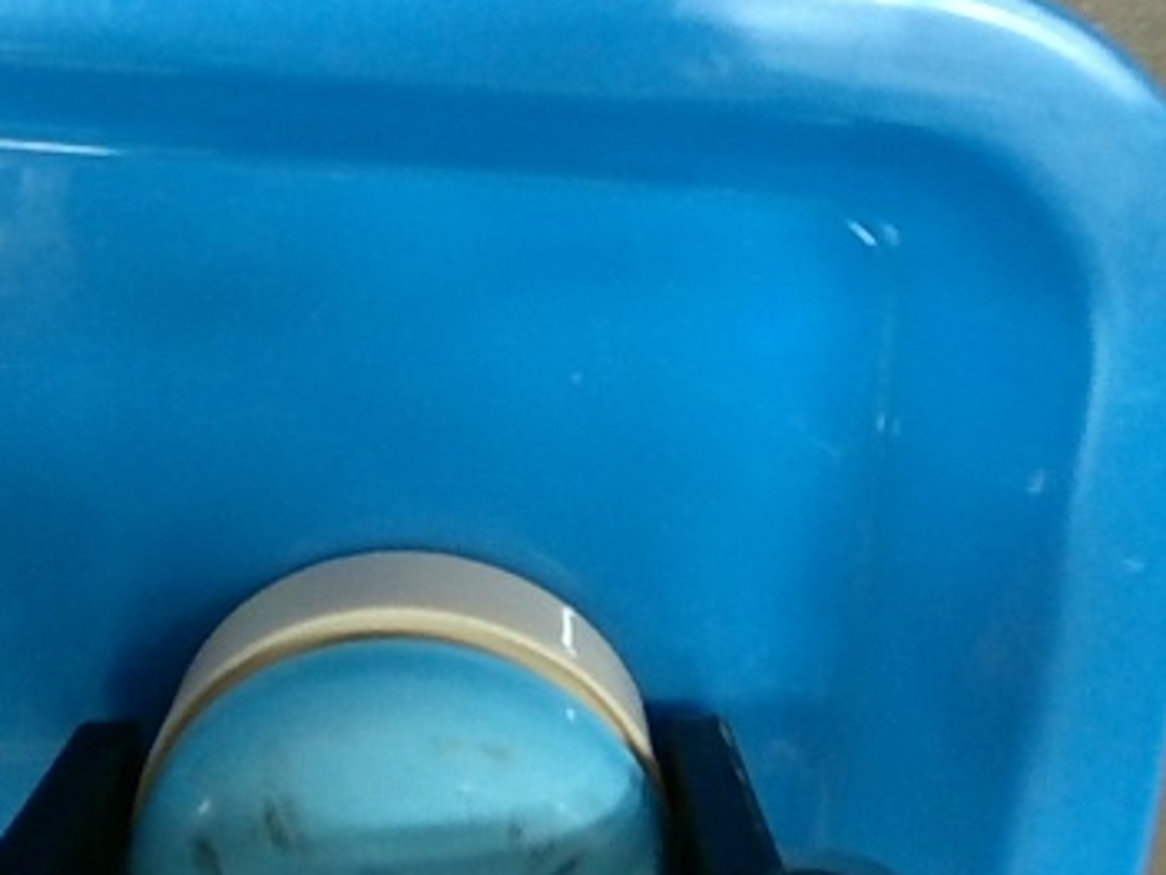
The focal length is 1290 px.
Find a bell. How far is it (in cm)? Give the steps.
Location: (402, 833)
Edges: (134, 821), (667, 821)
Span in pixels = 667 − 134 = 533 px
Physical span ≈ 5.4 cm
Depth = focal length × physical span ÷ span in pixels = 1290 × 5.4 ÷ 533 = 13.1 cm
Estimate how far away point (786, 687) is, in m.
0.15
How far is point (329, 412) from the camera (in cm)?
14.5
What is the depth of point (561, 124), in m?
0.12
